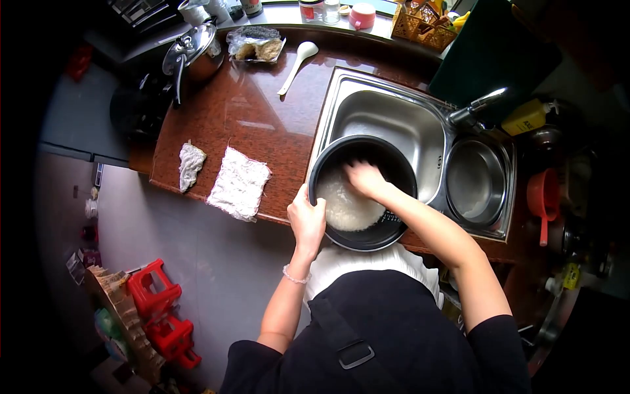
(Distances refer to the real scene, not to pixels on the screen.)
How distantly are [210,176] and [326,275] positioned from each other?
44.4cm

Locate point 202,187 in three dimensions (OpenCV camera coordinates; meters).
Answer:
(-0.423, -0.036, 0.517)

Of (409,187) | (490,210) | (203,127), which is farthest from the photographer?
(490,210)

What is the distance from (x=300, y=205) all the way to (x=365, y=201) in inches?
8.45

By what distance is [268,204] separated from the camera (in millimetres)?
531

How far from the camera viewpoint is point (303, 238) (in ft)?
1.088

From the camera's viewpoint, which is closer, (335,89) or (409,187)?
(409,187)

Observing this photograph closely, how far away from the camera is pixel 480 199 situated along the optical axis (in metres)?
0.684

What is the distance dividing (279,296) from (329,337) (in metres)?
0.167

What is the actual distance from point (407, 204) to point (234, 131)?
51.7 cm

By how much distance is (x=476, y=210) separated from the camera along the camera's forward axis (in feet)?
2.211

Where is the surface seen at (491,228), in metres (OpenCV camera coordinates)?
(0.592, 0.114, 0.620)

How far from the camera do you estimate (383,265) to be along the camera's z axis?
39.2 cm

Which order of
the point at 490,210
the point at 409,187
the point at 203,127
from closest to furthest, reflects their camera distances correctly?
the point at 409,187
the point at 203,127
the point at 490,210

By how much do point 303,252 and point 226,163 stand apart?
1.254 ft

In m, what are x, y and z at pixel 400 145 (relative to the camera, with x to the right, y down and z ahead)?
(0.246, -0.220, 0.779)

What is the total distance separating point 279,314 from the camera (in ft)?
1.017

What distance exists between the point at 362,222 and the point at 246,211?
0.317 metres

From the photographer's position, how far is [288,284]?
0.324m

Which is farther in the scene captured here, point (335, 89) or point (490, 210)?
point (490, 210)

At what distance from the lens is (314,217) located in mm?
340

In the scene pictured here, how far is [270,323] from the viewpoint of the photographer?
0.305 metres
